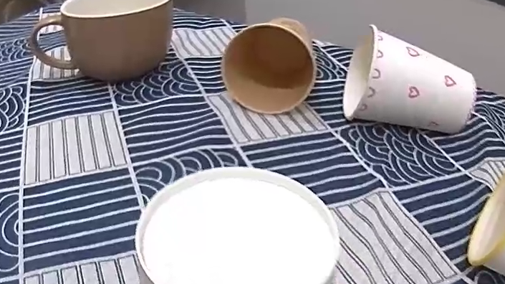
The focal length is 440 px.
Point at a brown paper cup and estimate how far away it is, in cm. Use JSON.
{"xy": [267, 63], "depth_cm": 33.7}
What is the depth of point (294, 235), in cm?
11.3
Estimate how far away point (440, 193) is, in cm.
27.9
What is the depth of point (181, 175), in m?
0.27
